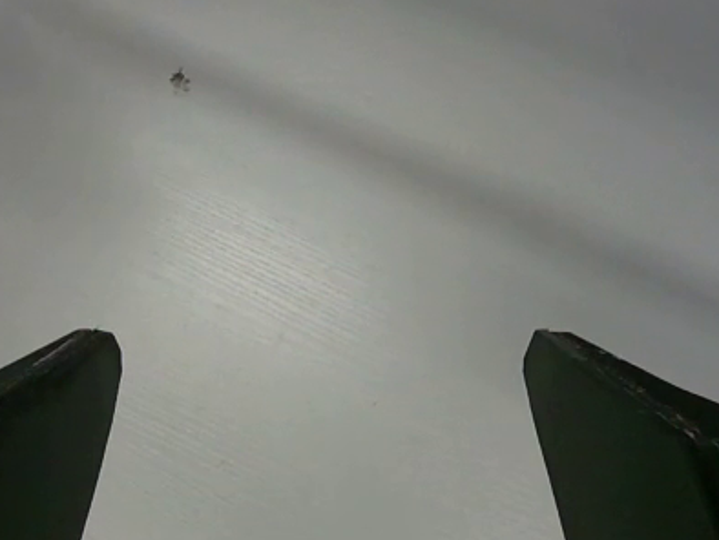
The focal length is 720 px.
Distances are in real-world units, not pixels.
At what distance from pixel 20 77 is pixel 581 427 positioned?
523 mm

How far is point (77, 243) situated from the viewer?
476 mm

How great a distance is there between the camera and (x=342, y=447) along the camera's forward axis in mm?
430

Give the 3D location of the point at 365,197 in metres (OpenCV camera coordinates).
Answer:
(0.004, -0.048, 0.481)

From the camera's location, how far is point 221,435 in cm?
43.4

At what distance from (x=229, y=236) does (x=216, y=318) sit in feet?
0.18

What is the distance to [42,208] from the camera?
48.6 centimetres

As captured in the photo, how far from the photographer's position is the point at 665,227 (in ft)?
1.54

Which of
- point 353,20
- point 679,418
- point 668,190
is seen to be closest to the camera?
point 679,418

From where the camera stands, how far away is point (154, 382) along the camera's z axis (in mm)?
445

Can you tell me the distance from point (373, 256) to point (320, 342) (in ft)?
0.21

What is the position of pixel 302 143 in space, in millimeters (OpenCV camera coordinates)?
(-40, -88, 495)

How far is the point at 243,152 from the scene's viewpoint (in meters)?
0.49

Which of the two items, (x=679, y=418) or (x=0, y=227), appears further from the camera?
(x=0, y=227)

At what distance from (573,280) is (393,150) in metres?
0.14

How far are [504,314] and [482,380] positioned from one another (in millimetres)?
44

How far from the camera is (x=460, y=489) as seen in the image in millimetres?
421

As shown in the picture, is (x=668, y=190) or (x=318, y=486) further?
(x=668, y=190)

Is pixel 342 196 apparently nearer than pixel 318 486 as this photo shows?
No

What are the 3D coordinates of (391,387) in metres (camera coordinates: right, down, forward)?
(0.019, 0.071, 0.441)

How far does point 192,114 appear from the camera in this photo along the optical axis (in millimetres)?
505

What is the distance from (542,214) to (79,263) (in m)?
0.31

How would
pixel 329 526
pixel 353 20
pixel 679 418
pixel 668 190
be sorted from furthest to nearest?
pixel 353 20 → pixel 668 190 → pixel 329 526 → pixel 679 418
